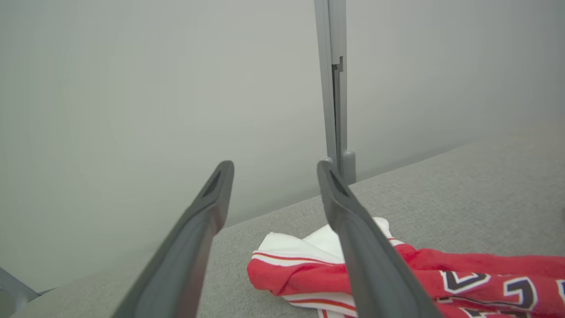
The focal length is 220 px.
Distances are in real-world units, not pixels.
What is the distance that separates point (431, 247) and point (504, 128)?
0.74m

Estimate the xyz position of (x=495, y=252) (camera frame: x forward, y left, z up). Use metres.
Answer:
(0.207, -0.216, -0.102)

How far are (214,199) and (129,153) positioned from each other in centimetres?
51.1

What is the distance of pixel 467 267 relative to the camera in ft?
0.59

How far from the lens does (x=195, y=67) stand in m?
0.42

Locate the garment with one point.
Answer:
(463, 264)

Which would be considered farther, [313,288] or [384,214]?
[384,214]

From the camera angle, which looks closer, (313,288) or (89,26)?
(313,288)

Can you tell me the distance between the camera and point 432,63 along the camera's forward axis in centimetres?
52.0

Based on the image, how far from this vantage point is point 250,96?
0.47 m

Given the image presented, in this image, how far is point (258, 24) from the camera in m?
0.41

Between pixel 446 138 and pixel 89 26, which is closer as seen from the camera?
pixel 89 26

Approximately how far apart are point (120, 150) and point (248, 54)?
35.4cm

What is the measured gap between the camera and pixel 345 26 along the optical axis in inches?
17.56

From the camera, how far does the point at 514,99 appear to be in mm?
619

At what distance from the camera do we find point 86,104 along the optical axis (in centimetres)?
41.5

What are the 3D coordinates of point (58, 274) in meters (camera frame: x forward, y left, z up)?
(0.562, 0.624, -0.344)

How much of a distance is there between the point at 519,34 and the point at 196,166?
89.7 centimetres
